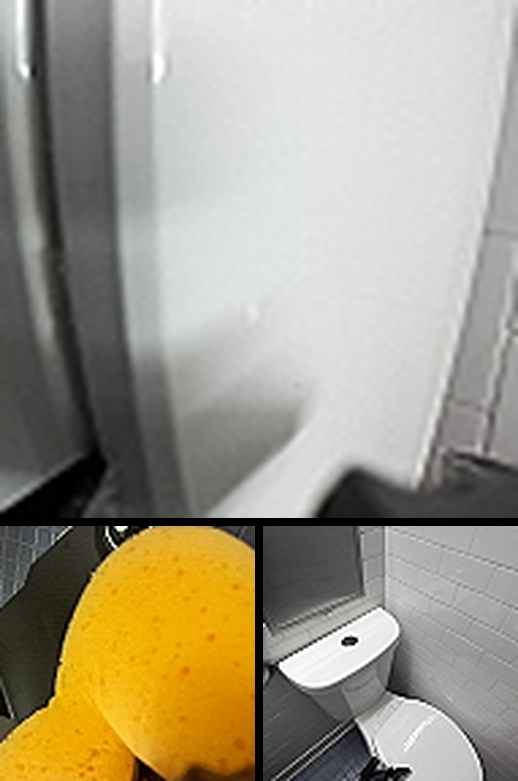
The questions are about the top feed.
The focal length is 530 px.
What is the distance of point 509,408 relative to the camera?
1.608 feet

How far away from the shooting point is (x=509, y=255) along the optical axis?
1.515 ft

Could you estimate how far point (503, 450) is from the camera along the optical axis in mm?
500

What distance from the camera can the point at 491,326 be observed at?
0.480 m

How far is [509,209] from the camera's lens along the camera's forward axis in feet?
1.490

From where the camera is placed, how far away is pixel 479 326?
0.485m
